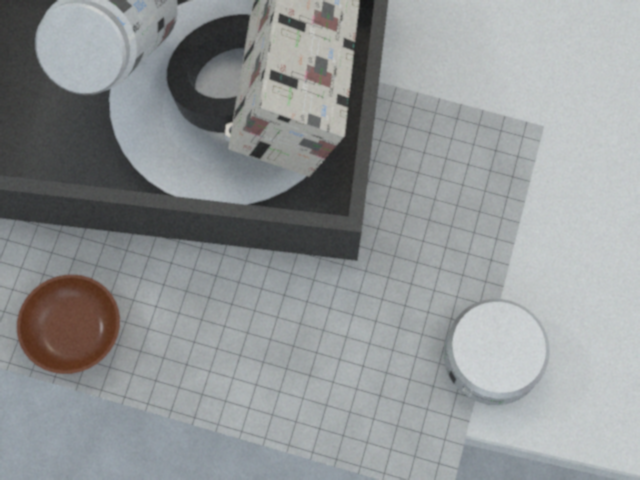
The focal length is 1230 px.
estimated depth of the can at (496, 351) (centimeters): 101
camera range to point (50, 210) (centimeters): 104
camera depth of the bowl at (68, 324) (centimeters): 104
